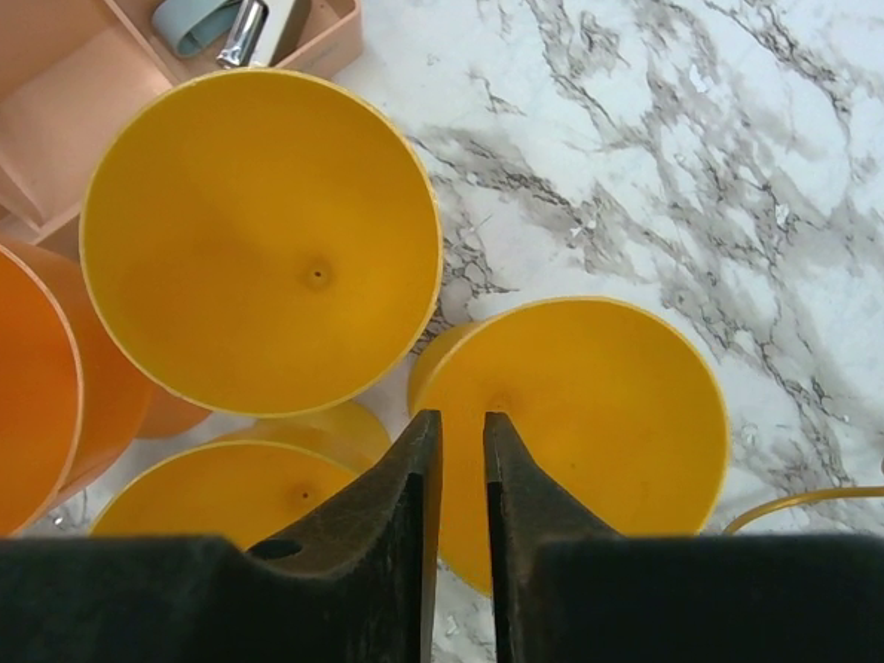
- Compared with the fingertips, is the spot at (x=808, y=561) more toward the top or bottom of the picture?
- bottom
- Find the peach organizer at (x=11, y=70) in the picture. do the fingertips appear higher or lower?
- lower
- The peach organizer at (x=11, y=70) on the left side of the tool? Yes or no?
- yes
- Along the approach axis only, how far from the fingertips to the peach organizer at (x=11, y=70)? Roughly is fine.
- approximately 16 cm
